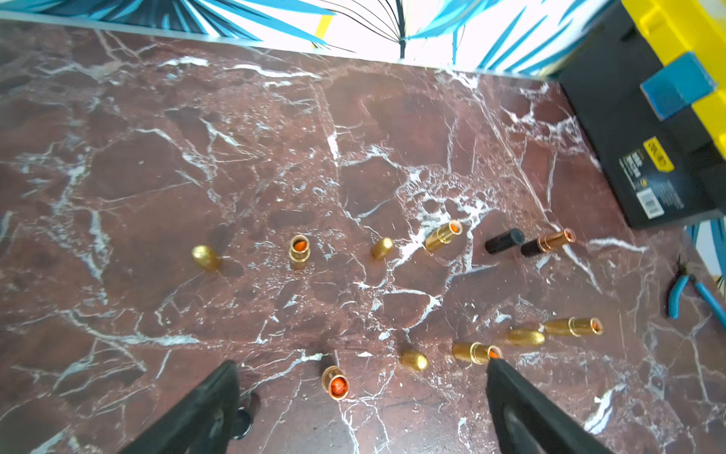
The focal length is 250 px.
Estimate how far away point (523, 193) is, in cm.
40.5
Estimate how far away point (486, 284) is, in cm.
33.3
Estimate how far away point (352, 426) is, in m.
0.244
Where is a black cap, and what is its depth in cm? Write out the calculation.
Pixel: (510, 238)
Edges: (485, 248), (522, 234)
Apparent size = sqrt((522 - 485)^2 + (248 - 234)^2) = 40 px
Real size ≈ 4.9 cm
Depth = focal length * real size / apparent size = 250 * 4.9 / 40 = 30.6 cm
